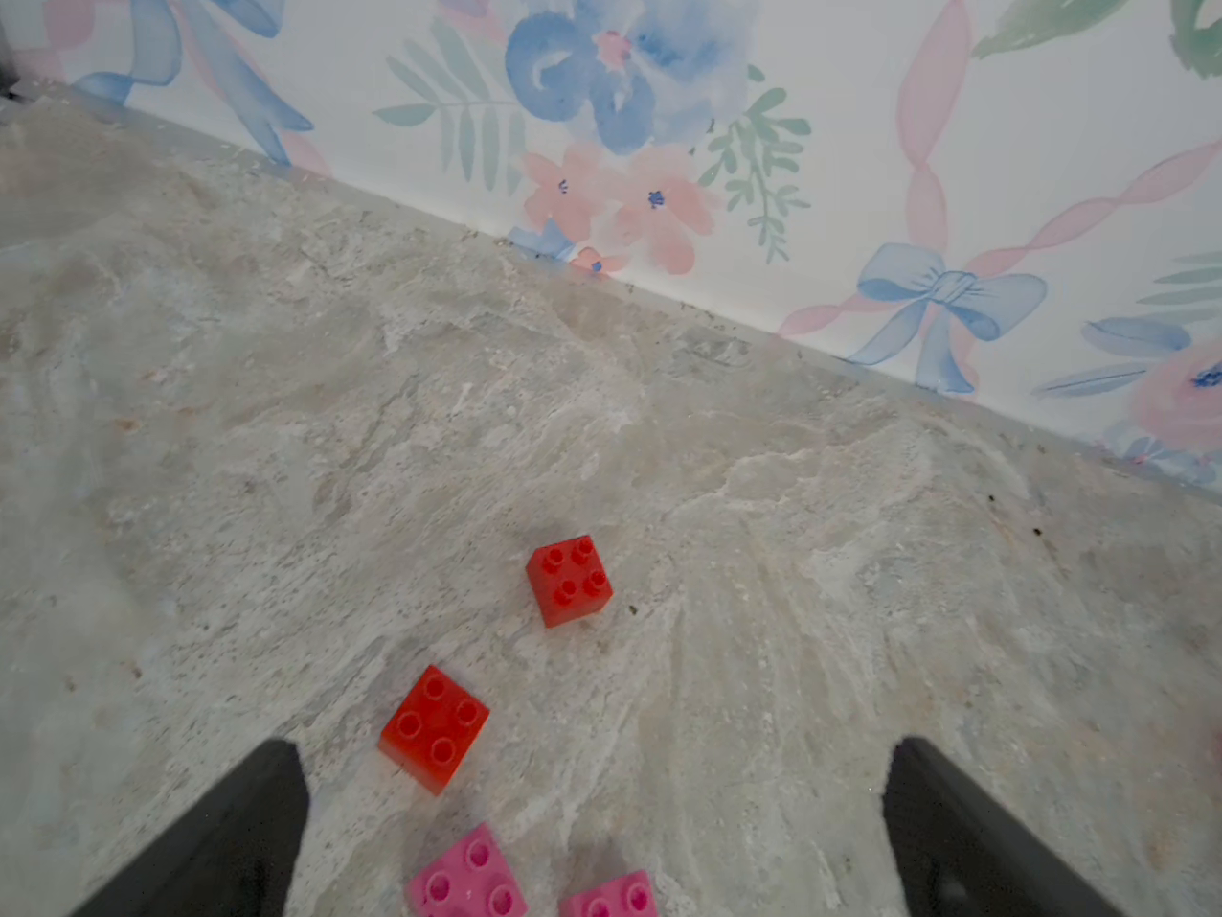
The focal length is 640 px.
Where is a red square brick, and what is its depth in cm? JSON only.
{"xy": [432, 728], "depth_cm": 25.4}
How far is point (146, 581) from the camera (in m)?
0.270
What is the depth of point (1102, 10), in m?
0.363
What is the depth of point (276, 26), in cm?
40.3
